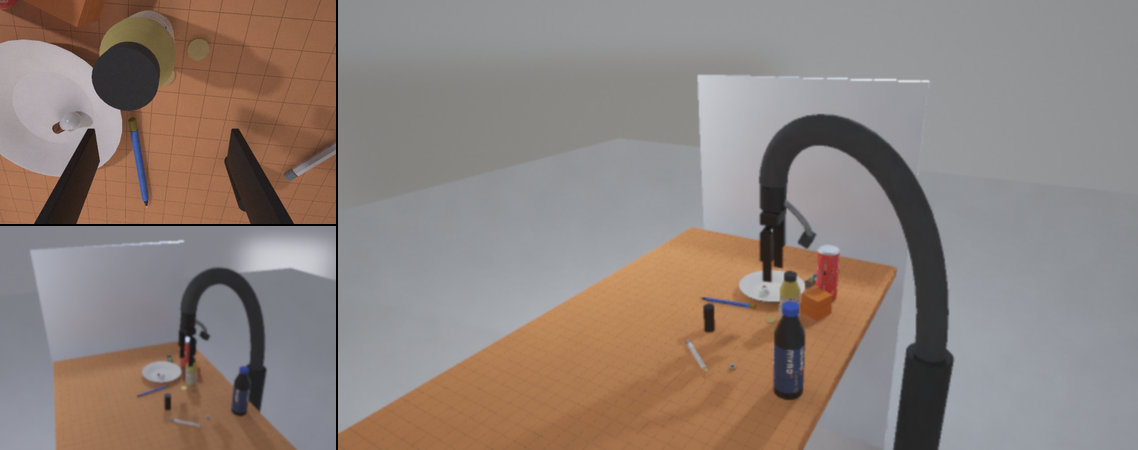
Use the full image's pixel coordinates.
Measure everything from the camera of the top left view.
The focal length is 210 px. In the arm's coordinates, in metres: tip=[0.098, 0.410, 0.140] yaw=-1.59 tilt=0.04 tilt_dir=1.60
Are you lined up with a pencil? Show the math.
Pencil: pixel (318, 158)
Where the gripper would land: (166, 70)
Gap right in the picture ~ 0.176 m
Gap up in the picture ~ -0.103 m
Picture right, in the arm's axes = (cos(yaw), sin(yaw)) = (cos(-1.59), sin(-1.59)) = (-0.019, -1.000)
Picture up, in the arm's axes = (-sin(yaw), cos(yaw)) = (1.000, -0.019)
Move = gap right * picture right + gap up * picture up = 0.176 * (-0.019, -1.000) + (-0.103) * (1.000, -0.019) = (-0.106, -0.174) m
New position = tip + move = (0.098, 0.410) + (-0.106, -0.174) = (-0.008, 0.236) m
Distance to move = sqrt((-0.106)**2 + (-0.174)**2) = 0.204 m
Lined up (within 0.02 m)? 0.204 >= 0.02, so no
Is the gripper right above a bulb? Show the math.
Bulb: pixel (68, 122)
Where the gripper would land: (166, 70)
Gap right in the picture ~ -0.104 m
Gap up in the picture ~ -0.053 m
Picture right, in the arm's axes = (cos(yaw), sin(yaw)) = (cos(-1.59), sin(-1.59)) = (-0.019, -1.000)
Picture up, in the arm's axes = (-sin(yaw), cos(yaw)) = (1.000, -0.019)
Move = gap right * picture right + gap up * picture up = -0.104 * (-0.019, -1.000) + (-0.053) * (1.000, -0.019) = (-0.051, 0.105) m
New position = tip + move = (0.098, 0.410) + (-0.051, 0.105) = (0.047, 0.515) m
Distance to move = sqrt((-0.051)**2 + 0.105**2) = 0.117 m
Lined up (within 0.02 m)? 0.117 >= 0.02, so no
